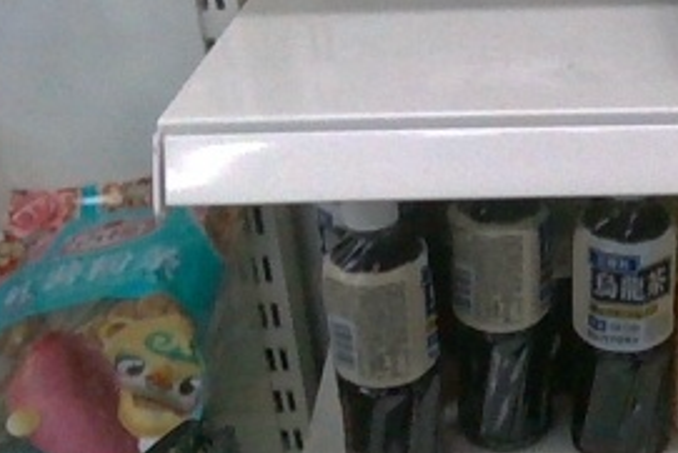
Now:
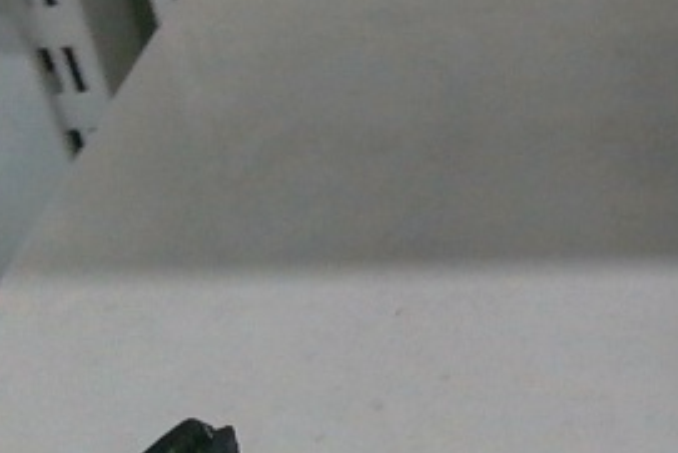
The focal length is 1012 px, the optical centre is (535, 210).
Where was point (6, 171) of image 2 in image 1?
[161, 68]
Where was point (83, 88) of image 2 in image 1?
[221, 6]
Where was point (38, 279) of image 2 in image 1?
[251, 19]
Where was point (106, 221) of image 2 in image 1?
[283, 3]
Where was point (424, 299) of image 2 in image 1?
[479, 19]
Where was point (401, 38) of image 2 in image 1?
out of view
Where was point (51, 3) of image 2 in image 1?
out of view
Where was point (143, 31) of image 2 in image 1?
out of view
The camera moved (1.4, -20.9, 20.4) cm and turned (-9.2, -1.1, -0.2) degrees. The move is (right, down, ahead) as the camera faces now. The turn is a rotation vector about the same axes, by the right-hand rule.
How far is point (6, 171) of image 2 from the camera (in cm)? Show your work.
Match in image 1: (161, 68)
Lens distortion: small
Without the rotation = (161, 68) rotated by (9.2, 1.1, 0.2) degrees = (171, -103)
Parallax in y = -103 - 171 = -274 px
Pixels from centre = -103 - 210 = -313 px
Depth = (focal length * move down - pixels from centre * move ahead) / parallax = (1012 * (-20.9) - (-313) * 20.4) / (-274) = (-21150.8 - (-6385.2)) / (-274) = -14765.6 / (-274) = 53.9 cm
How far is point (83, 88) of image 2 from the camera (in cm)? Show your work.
Match in image 1: (221, 6)
Lens distortion: small
Without the rotation = (221, 6) rotated by (9.2, 1.1, 0.2) degrees = (229, -170)
Parallax in y = -170 - 88 = -258 px
Pixels from centre = -170 - 210 = -380 px
Depth = (focal length * move down - pixels from centre * move ahead) / parallax = (1012 * (-20.9) - (-380) * 20.4) / (-258) = (-21150.8 - (-7752)) / (-258) = -13398.8 / (-258) = 51.9 cm
